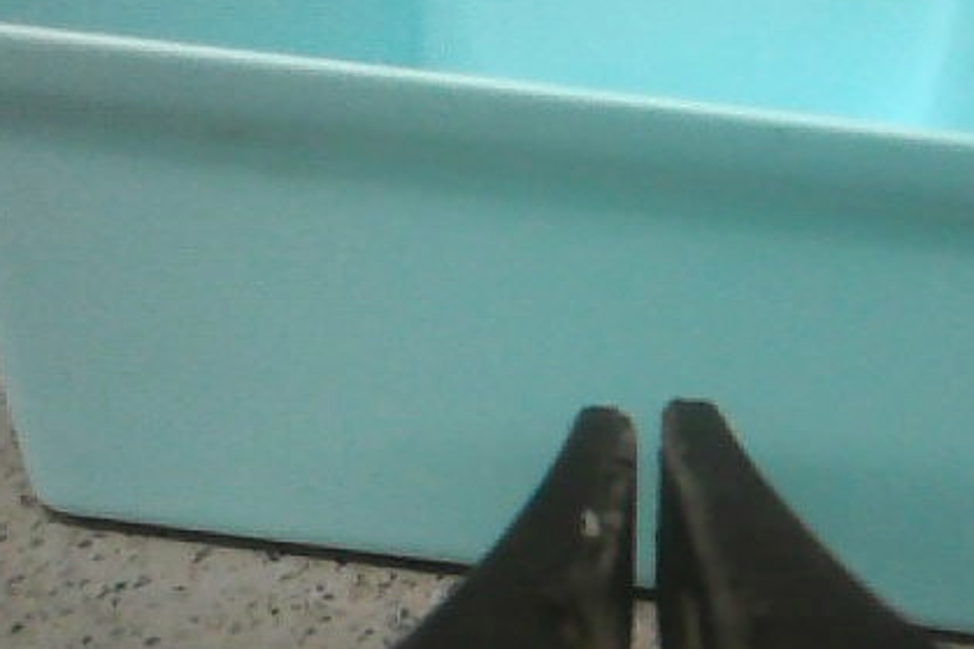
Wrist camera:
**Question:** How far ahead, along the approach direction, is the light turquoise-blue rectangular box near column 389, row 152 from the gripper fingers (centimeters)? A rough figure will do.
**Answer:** 7 centimeters

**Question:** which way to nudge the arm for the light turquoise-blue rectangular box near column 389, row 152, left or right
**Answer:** left

